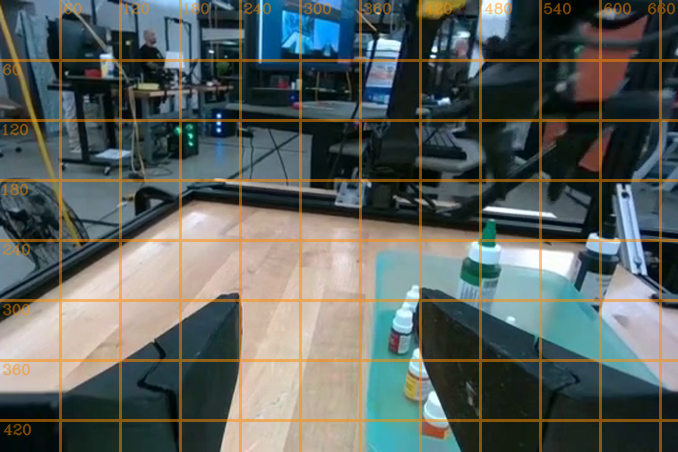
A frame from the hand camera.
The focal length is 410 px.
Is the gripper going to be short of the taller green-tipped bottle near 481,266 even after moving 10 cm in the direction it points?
Yep

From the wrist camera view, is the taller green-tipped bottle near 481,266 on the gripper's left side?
Nope

